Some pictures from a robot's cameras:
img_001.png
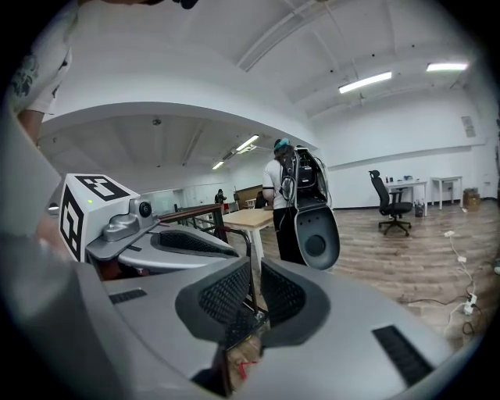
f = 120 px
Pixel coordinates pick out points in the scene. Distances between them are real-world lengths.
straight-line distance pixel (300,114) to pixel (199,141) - 3.79 m.
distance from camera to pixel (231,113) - 1.40 m.
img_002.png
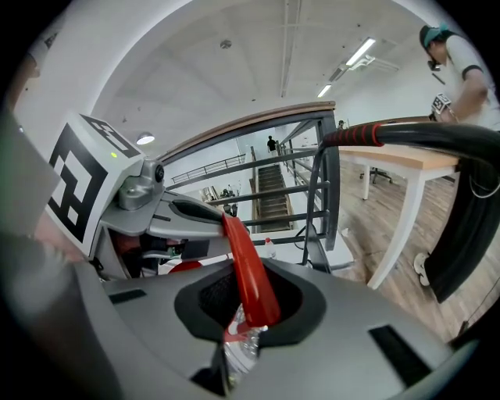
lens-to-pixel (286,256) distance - 0.86 m.
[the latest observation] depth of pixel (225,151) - 6.84 m.
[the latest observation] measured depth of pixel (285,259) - 0.84 m.
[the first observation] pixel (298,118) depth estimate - 2.73 m.
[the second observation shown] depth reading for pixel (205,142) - 0.59 m.
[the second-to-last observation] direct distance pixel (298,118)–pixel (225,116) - 2.34 m.
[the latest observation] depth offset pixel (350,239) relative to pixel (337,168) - 0.33 m.
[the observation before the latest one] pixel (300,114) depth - 2.86 m.
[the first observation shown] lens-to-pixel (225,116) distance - 1.44 m.
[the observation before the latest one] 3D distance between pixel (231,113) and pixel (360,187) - 4.00 m.
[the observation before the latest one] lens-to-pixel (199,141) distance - 4.25 m.
